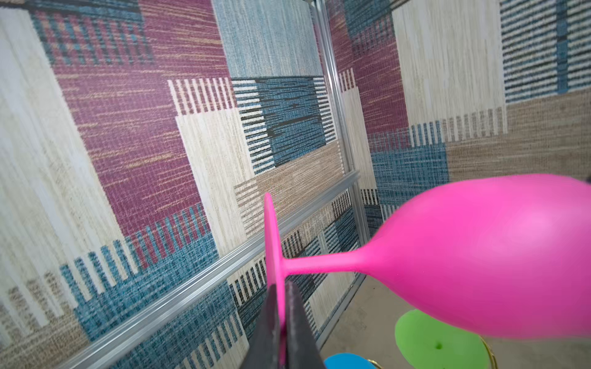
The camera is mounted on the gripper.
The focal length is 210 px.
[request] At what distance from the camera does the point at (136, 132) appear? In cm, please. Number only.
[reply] 33.9
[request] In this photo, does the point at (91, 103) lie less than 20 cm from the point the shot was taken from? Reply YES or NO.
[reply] NO
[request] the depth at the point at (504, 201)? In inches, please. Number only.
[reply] 4.1
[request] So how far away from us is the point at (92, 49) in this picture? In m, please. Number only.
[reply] 0.302
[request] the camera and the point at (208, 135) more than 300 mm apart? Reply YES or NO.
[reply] YES
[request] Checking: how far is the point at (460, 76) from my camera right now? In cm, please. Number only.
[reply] 51.8
